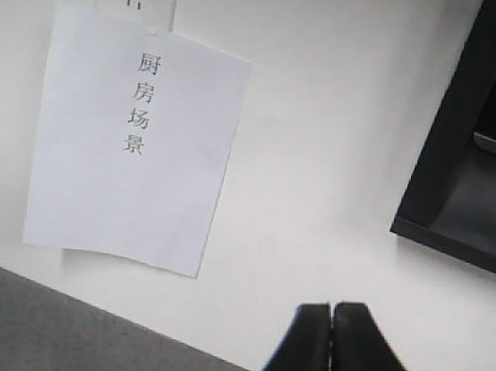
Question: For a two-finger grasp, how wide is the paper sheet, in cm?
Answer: Approximately 20.6 centimetres

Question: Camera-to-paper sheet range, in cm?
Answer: Approximately 68.7 centimetres

